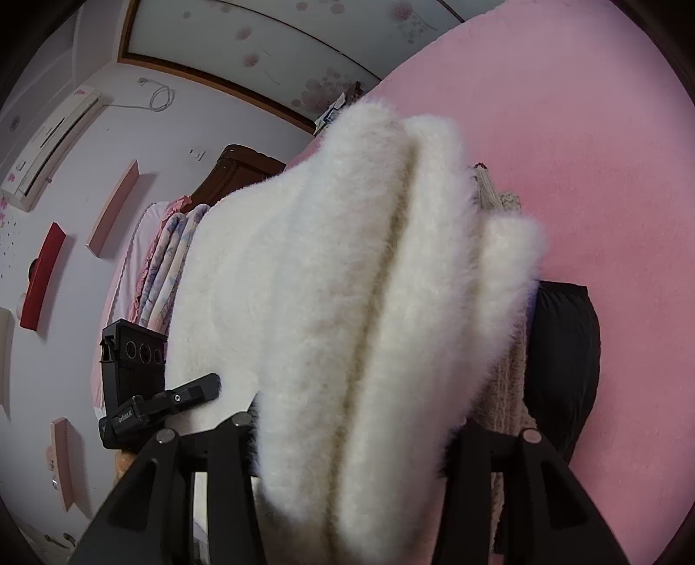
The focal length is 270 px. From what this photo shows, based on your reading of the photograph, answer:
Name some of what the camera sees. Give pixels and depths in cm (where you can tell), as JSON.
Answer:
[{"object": "black garment", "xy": [565, 361], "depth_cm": 13.3}, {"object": "pink bed", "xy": [587, 131]}]

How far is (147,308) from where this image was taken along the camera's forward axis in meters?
0.445

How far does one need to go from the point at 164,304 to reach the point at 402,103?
80.3 centimetres

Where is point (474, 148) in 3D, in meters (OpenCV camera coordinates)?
(0.208, -0.250, 0.354)

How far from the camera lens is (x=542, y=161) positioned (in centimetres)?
24.5

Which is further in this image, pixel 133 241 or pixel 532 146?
pixel 133 241

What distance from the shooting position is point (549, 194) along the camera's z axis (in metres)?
0.234

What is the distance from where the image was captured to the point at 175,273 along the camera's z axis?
0.483 m

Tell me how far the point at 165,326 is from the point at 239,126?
158.9 centimetres

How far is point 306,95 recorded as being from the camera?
57.48 inches

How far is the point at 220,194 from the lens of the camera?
45.80 inches

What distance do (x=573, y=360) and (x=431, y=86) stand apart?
0.718 m

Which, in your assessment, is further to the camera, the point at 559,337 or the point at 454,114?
the point at 454,114

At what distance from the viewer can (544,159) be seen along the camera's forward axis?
0.797 feet

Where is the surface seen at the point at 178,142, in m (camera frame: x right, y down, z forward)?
(-1.016, -0.935, 1.136)

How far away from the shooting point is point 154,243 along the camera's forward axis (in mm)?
481

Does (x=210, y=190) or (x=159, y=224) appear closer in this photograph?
(x=159, y=224)

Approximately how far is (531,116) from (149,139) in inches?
69.51
